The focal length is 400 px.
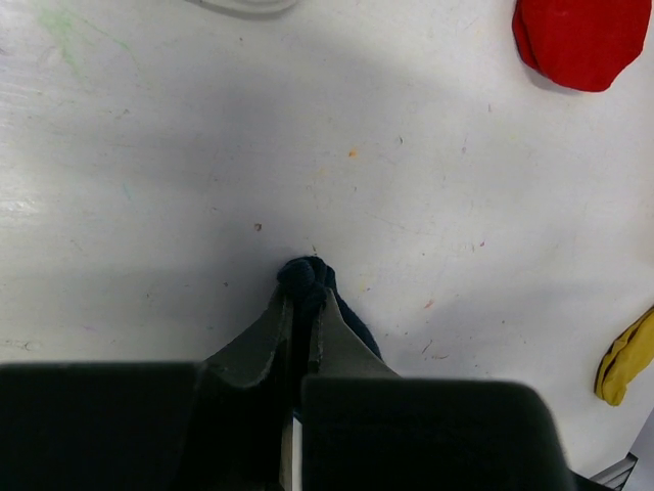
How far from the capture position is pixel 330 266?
159 millimetres

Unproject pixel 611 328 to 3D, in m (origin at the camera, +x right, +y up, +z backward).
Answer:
(0.243, -0.069, -0.336)

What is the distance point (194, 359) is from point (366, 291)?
0.075 meters

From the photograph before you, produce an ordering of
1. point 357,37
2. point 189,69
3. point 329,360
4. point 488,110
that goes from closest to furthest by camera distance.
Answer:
point 329,360 < point 189,69 < point 357,37 < point 488,110

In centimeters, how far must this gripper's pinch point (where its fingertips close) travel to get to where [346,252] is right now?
2.4

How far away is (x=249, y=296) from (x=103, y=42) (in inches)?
3.44

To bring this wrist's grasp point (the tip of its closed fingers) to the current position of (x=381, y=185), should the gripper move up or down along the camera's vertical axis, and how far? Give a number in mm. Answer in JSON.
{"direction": "up", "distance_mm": 42}

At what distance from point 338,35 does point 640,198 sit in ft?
0.861

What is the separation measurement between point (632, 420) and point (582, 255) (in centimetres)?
36.2

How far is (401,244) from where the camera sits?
174 mm

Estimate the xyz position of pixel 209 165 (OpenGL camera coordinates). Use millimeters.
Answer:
(-35, 25, -121)

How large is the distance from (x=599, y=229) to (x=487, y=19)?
17.7 cm

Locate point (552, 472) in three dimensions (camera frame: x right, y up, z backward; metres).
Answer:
(0.017, -0.016, -0.029)

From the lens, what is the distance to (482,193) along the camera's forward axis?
18.9 cm

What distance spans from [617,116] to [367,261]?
176 mm

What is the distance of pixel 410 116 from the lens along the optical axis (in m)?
0.152

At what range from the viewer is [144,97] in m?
0.106

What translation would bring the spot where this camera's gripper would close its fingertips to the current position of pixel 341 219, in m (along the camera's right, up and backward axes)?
(0.012, 0.029, -0.004)

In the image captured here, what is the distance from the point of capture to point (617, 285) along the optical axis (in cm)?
31.0

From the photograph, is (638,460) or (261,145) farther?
(638,460)

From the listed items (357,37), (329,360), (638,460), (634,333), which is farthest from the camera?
(638,460)

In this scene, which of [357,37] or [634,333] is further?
[634,333]

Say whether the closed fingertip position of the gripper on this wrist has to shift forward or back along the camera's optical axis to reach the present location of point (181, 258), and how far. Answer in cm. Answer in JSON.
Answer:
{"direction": "back", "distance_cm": 2.2}

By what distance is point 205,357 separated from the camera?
14.5cm

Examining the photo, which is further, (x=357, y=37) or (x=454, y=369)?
(x=454, y=369)

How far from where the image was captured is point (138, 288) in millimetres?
124

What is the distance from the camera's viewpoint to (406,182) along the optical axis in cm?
16.3
